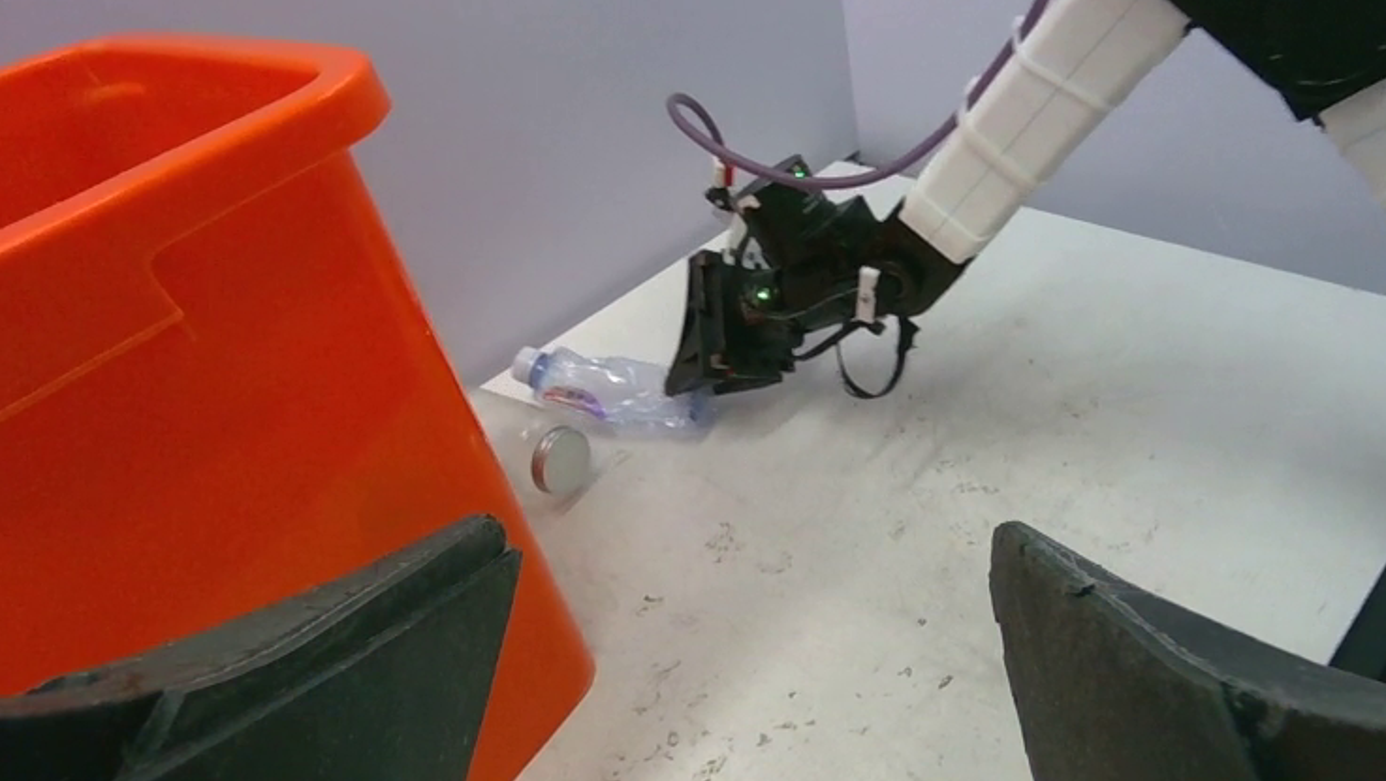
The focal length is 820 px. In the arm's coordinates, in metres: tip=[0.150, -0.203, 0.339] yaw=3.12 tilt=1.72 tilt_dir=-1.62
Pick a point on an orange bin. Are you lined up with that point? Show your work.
Orange bin: pixel (232, 441)
Going straight down, the gripper lands: below the image
Error right in the image ≈ -0.201 m
Error up in the image ≈ 0.113 m
Image right, in the arm's axes = (cos(yaw), sin(yaw)) = (cos(3.12), sin(3.12)) = (-1.000, 0.022)
Image up, in the arm's axes = (-sin(yaw), cos(yaw)) = (-0.022, -1.000)
Move = error right × image right + error up × image up = -0.201 × (-1.000, 0.022) + 0.113 × (-0.022, -1.000) = (0.199, -0.117) m
New position = tip + move = (0.150, -0.203) + (0.199, -0.117) = (0.349, -0.320) m
Length of the move = √(0.199² + (-0.117)²) = 0.231 m
Lined up (within 0.02 m)? 0.231 ≥ 0.02, so no
